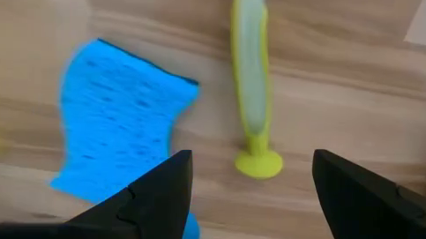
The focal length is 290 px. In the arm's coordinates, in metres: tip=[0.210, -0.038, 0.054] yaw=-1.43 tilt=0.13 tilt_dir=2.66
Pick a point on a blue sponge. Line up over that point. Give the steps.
Blue sponge: pixel (124, 142)
Spot straight below the gripper: (257, 96)
Error right in the picture ≈ -0.078 m
Error up in the picture ≈ -0.028 m
Picture right, in the arm's axes = (cos(yaw), sin(yaw)) = (cos(-1.43), sin(-1.43)) = (0.140, -0.990)
Picture up, in the arm's axes = (-sin(yaw), cos(yaw)) = (0.990, 0.140)
Move = error right · picture right + error up · picture up = -0.078 · (0.140, -0.990) + (-0.028) · (0.990, 0.140) = (-0.039, 0.073) m
New position = tip + move = (0.210, -0.038) + (-0.039, 0.073) = (0.171, 0.035) m
Distance to move = √((-0.039)² + 0.073²) = 0.083 m
Lined up already (within 0.02 m)? 0.083 ≥ 0.02, so no
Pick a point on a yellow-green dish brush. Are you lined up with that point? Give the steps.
Yellow-green dish brush: pixel (251, 84)
Spot straight below the gripper: (257, 96)
Error right in the picture ≈ -0.003 m
Error up in the picture ≈ 0.007 m
Picture right, in the arm's axes = (cos(yaw), sin(yaw)) = (cos(-1.43), sin(-1.43)) = (0.140, -0.990)
Picture up, in the arm's axes = (-sin(yaw), cos(yaw)) = (0.990, 0.140)
Move = error right · picture right + error up · picture up = -0.003 · (0.140, -0.990) + 0.007 · (0.990, 0.140) = (0.007, 0.004) m
New position = tip + move = (0.210, -0.038) + (0.007, 0.004) = (0.217, -0.034) m
Distance to move = √(0.007² + 0.004²) = 0.008 m
Lined up (within 0.02 m)? 0.008 < 0.02, so yes
